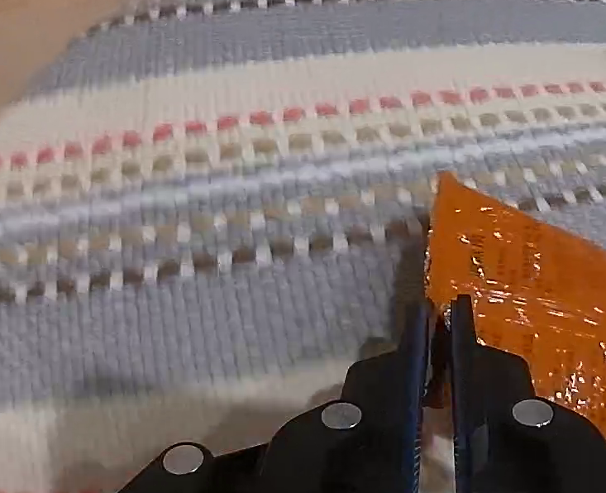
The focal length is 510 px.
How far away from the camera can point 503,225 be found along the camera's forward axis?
0.15 meters

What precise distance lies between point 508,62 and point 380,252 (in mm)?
114

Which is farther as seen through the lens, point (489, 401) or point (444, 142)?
point (444, 142)

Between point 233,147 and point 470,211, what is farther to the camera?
point 233,147

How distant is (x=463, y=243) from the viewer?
0.14 meters

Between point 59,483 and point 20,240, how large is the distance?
3.22 inches

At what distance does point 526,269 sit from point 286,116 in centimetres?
10.3

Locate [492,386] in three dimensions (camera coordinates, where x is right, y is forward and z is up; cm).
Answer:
(3.4, 8.8, -2.7)

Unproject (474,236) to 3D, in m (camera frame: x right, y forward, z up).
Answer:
(0.050, 0.143, 0.003)

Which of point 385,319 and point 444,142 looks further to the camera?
point 444,142

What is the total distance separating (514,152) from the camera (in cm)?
18.1

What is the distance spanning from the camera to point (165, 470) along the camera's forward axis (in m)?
0.07

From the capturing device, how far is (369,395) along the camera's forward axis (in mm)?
92

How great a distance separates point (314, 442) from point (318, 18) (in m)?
0.19

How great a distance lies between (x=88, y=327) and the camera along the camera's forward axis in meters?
0.15

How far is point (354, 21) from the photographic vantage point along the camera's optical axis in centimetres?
21.2

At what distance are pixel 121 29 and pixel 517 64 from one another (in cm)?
18.4

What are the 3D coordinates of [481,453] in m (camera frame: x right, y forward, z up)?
(0.027, 0.074, -0.034)

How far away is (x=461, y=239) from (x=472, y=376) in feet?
0.19

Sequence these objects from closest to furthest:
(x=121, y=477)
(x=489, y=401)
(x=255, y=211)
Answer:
(x=489, y=401)
(x=121, y=477)
(x=255, y=211)

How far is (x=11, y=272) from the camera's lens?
15.8cm

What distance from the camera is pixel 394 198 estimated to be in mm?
171

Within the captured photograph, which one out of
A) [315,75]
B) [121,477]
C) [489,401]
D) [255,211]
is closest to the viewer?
[489,401]
